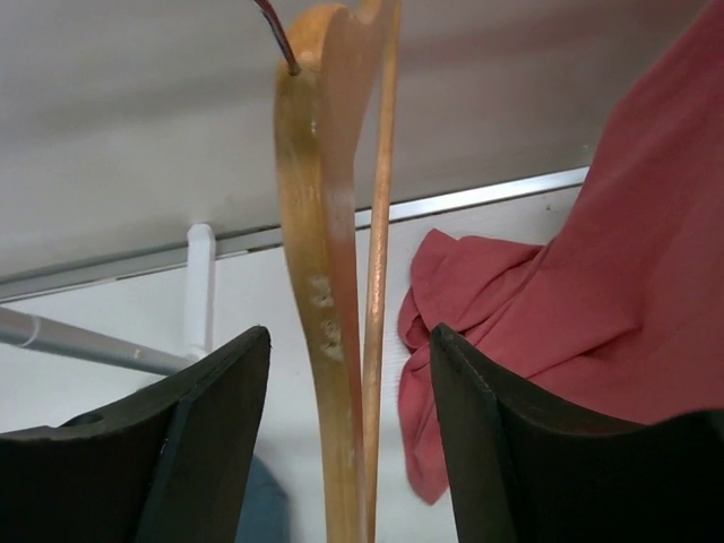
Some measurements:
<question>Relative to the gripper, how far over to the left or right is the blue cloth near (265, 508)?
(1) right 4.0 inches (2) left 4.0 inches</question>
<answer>2</answer>
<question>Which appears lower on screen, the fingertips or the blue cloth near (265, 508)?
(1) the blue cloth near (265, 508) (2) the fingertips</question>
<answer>1</answer>
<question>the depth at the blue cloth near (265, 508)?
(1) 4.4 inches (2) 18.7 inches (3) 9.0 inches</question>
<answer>2</answer>
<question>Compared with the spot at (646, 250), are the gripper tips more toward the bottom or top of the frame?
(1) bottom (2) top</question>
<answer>1</answer>
